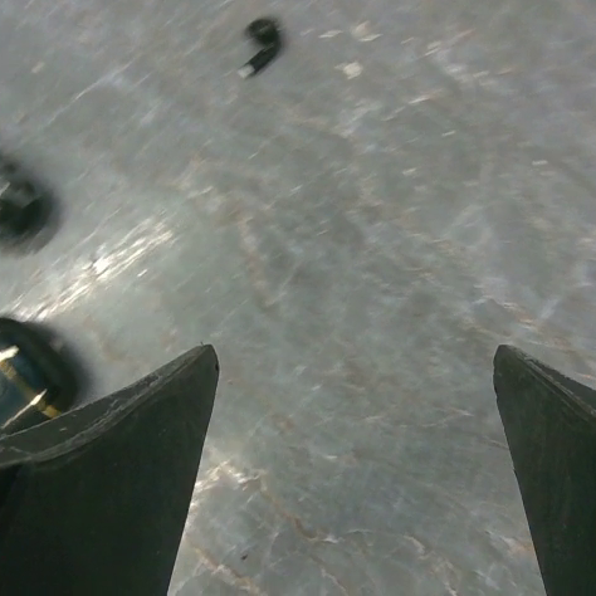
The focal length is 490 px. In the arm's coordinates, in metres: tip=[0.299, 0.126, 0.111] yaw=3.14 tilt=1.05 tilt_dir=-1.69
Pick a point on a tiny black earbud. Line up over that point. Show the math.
Tiny black earbud: at (264, 30)
Spot straight below the gripper: (318, 370)
Gap right in the image ≈ -0.031 m
Gap up in the image ≈ 0.178 m
Image right, in the arm's axes = (cos(yaw), sin(yaw)) = (cos(3.14), sin(3.14)) = (-1.000, 0.002)
Image up, in the arm's axes = (-sin(yaw), cos(yaw)) = (-0.002, -1.000)
Move = gap right × image right + gap up × image up = -0.031 × (-1.000, 0.002) + 0.178 × (-0.002, -1.000) = (0.031, -0.178) m
Goal = tip + move = (0.299, 0.126) + (0.031, -0.178) = (0.330, -0.052) m
Length of the move = √(0.031² + (-0.178)²) = 0.181 m
Lined up before the move (within 0.02 m)? 0.181 ≥ 0.02, so no
